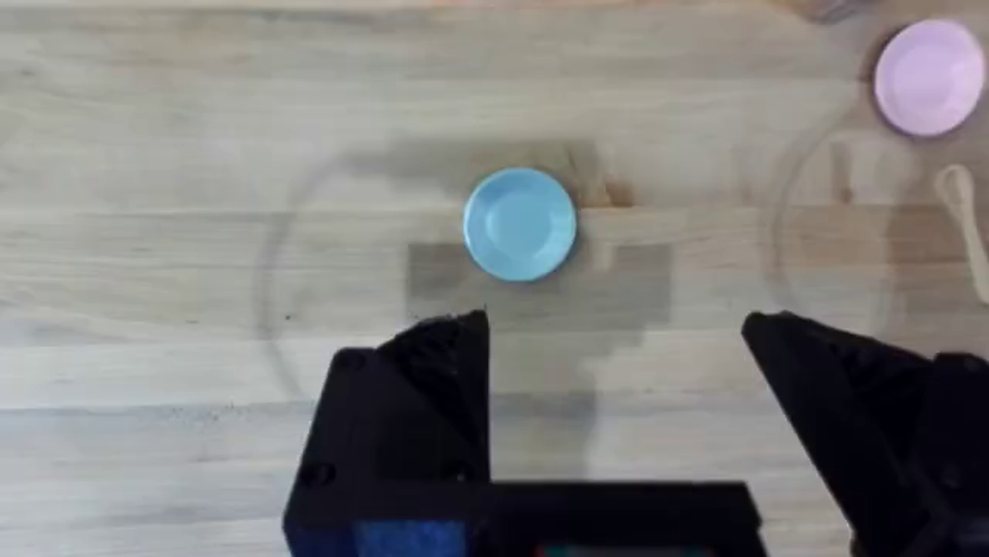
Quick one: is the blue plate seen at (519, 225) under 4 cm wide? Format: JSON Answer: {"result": false}
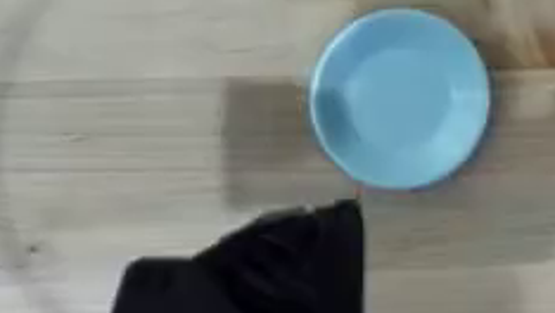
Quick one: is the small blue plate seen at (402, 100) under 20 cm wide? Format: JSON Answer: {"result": true}
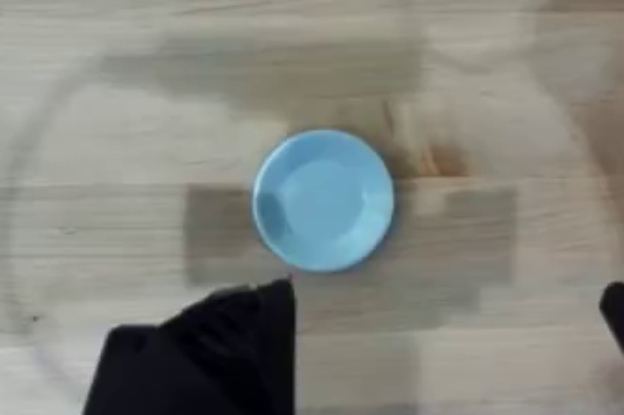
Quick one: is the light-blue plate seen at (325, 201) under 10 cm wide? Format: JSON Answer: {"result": true}
